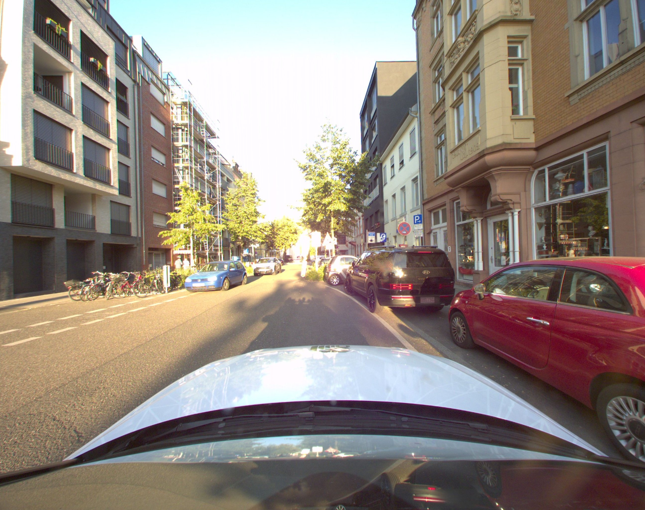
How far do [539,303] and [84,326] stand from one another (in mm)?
8997

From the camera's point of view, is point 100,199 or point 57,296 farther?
point 100,199

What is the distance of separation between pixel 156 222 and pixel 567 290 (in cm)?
2528

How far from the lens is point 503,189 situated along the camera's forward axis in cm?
737

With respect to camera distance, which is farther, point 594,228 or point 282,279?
point 282,279

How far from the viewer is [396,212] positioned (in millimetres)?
19332

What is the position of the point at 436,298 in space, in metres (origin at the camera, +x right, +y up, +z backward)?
(2.48, -1.00, -5.45)

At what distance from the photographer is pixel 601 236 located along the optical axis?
5.97 meters

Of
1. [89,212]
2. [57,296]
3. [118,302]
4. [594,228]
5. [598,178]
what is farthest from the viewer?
[89,212]

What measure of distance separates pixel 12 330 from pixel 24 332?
0.61m

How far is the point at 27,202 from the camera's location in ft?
37.8

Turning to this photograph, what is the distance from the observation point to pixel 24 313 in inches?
320

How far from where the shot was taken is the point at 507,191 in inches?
289

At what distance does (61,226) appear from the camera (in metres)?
12.9

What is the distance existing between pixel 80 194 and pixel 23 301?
7.59 metres

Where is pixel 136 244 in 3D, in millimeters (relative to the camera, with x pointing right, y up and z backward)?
(-14415, 650, -18252)

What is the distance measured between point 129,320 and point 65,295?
9852mm

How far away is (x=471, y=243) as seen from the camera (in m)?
11.6

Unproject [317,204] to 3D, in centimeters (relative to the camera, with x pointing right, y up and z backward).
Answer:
(-72, 366, -1836)

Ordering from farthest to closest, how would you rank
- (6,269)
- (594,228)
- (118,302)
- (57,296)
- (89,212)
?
(89,212) > (57,296) > (6,269) > (118,302) > (594,228)

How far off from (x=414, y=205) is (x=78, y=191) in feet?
67.4

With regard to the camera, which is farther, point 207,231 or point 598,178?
point 207,231

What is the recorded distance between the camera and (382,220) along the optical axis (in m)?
22.9
